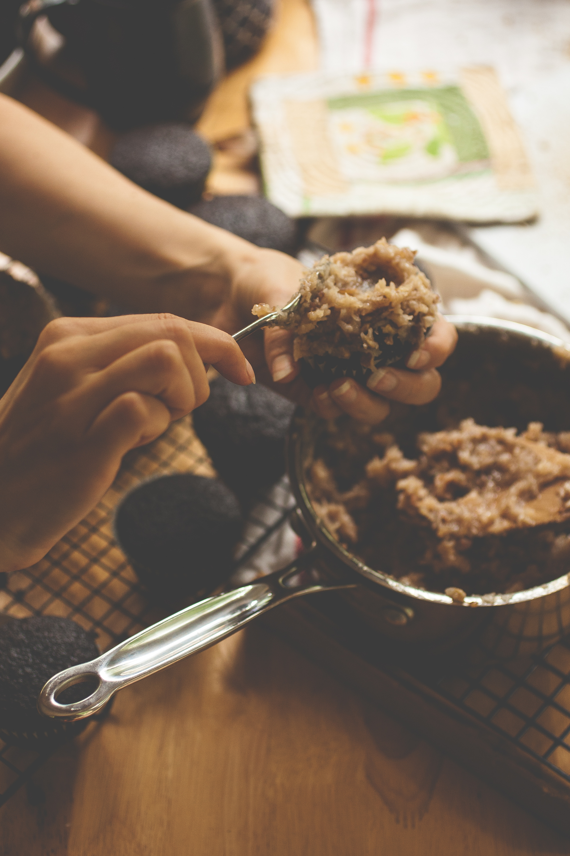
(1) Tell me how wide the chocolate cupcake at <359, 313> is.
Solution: 6.8 centimetres
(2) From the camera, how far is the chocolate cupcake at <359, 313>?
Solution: 36.3 centimetres
